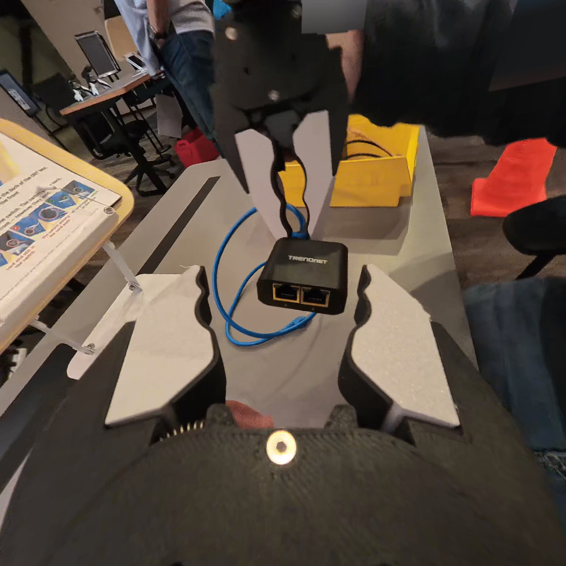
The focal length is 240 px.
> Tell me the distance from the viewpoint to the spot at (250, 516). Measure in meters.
Approx. 0.040 meters.
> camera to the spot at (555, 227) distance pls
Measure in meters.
Approx. 0.261 meters.
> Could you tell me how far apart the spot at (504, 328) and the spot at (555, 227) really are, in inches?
Approx. 4.8 inches.
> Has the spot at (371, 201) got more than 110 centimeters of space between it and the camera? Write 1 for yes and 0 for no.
0
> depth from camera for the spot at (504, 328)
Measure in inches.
Approx. 11.4 inches.
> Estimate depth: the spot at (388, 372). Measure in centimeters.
Approx. 6.8 centimeters.
